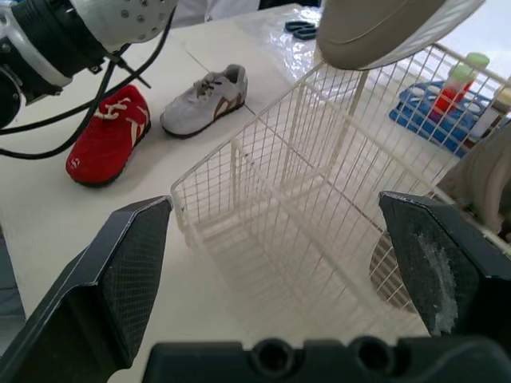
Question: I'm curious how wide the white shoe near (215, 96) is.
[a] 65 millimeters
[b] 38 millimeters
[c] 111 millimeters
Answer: [a]

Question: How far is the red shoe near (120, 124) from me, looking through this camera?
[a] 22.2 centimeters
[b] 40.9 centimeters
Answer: [b]

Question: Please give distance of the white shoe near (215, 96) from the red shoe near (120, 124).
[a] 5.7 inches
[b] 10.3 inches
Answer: [a]

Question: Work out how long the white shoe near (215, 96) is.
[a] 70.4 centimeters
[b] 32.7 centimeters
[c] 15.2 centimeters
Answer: [c]

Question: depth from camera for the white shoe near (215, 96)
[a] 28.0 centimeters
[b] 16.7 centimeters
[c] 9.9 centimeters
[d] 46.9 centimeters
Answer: [d]

